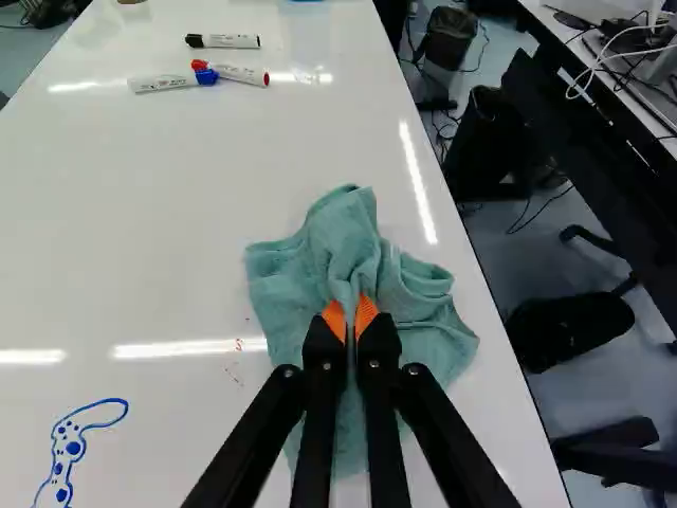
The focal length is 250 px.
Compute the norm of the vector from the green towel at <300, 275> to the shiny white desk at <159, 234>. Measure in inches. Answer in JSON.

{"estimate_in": 6.0}

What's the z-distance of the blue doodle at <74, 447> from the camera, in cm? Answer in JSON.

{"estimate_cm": 16.8}

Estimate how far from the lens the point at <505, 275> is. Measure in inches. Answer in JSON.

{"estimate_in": 45.0}

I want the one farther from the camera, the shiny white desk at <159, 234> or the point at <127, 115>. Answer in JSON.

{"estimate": "point at <127, 115>"}

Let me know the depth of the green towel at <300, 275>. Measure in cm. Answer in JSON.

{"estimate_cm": 21.9}

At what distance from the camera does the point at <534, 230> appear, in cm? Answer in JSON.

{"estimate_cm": 126.8}

